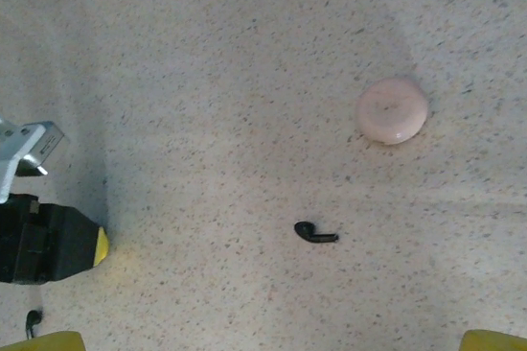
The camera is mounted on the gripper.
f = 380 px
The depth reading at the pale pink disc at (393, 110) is 10.2 inches.
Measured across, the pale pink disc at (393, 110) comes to 1.9 inches.
